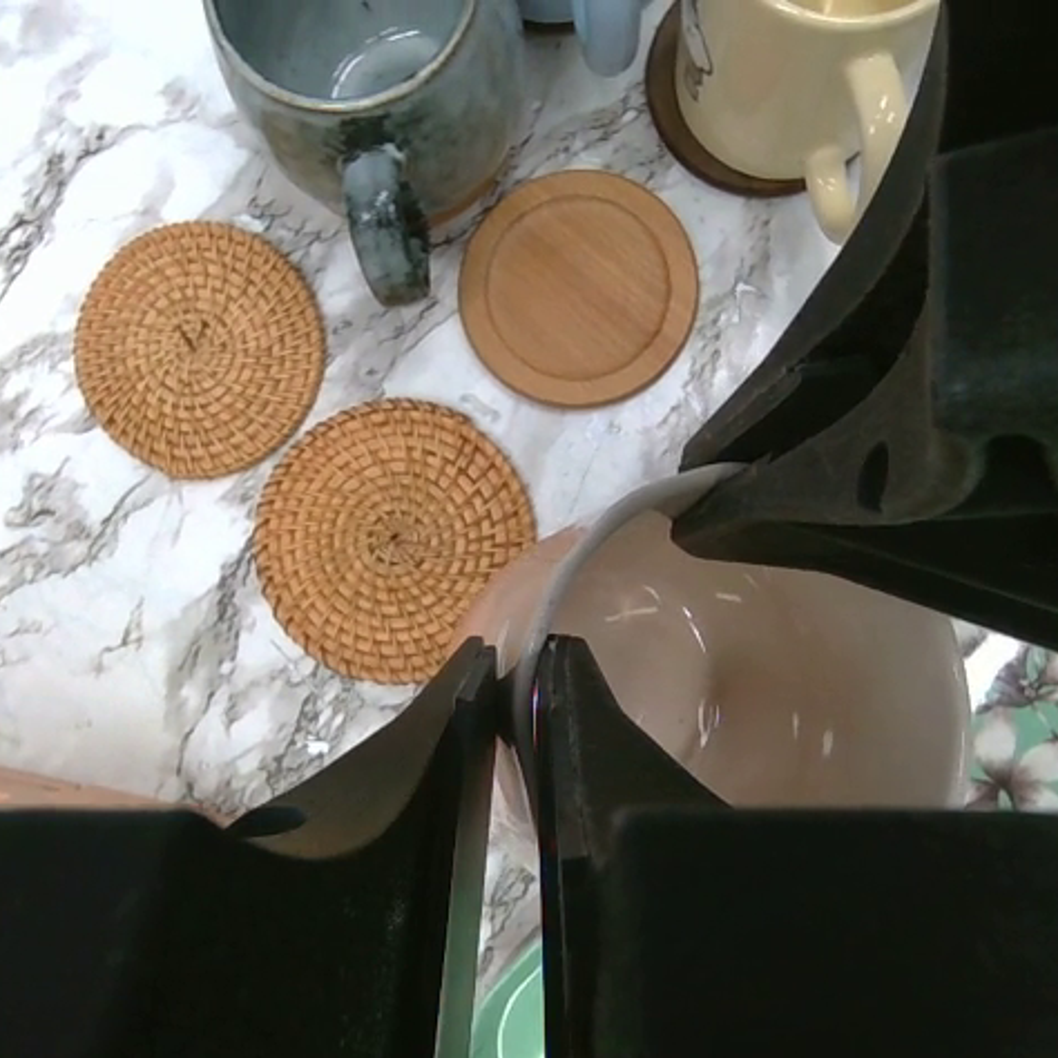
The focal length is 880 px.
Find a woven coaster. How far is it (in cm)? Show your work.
Location: (202, 329)
Opposite edges: (199, 224), (199, 476)
Size in the image = 476 - 224 = 252 px
Actual size: about 9.8 cm
Depth = focal length * actual size / size in the image = 880 * 9.8 / 252 = 34.2 cm
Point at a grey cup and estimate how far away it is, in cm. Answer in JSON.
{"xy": [385, 106], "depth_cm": 24.5}
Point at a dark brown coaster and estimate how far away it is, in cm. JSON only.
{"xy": [681, 143], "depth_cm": 32.6}
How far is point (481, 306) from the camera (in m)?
0.33
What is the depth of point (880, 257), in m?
0.10
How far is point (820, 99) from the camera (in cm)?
26.2
